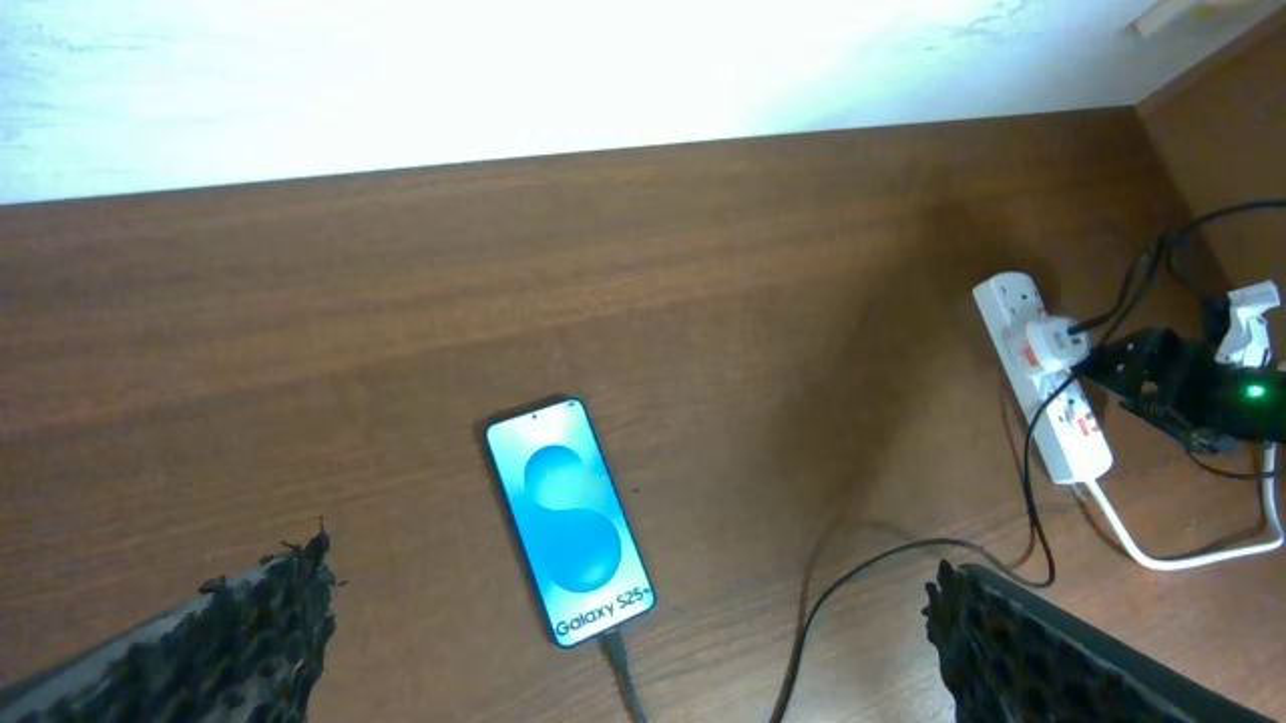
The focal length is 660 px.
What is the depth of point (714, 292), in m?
0.556
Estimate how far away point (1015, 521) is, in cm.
58.3
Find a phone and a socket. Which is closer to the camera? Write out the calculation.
Phone: at (595, 593), depth ~ 44.0 cm
Socket: at (1069, 438), depth ~ 59.9 cm
Comparison: 44.0 < 59.9
Closer to the camera: phone
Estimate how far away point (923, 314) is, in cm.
62.3
